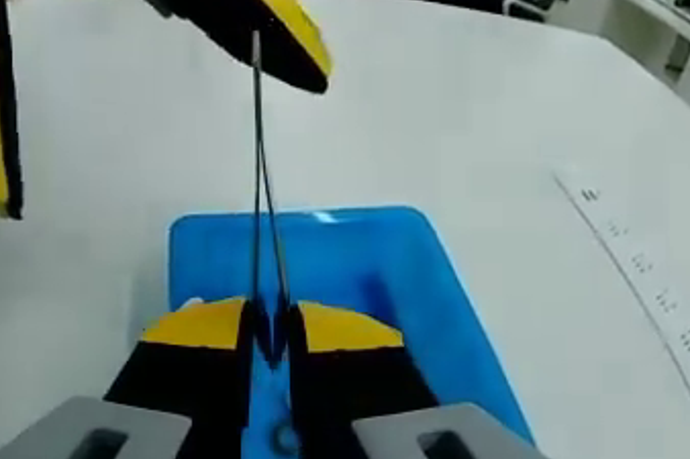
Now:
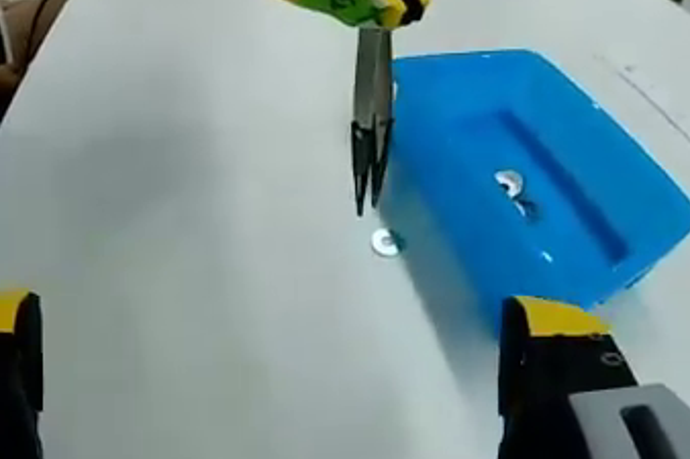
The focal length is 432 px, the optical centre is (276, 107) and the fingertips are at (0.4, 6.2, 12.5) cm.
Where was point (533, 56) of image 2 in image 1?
[417, 215]
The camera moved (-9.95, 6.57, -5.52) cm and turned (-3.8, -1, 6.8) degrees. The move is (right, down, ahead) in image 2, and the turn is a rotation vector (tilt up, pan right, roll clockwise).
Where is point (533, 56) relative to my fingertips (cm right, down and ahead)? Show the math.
In image 1: (417, 215)
Lens distortion: too large to triangulate
Depth ≈ 25.7 cm
Right of the camera ≈ 17.6 cm
Down from the camera ≈ -3.6 cm
Offset = (right, down, depth) - fingertips = (17.6, -3.6, 25.7) - (0.4, 6.2, 12.5) = (17.2, -9.8, 13.2) cm
Between the fingers? no
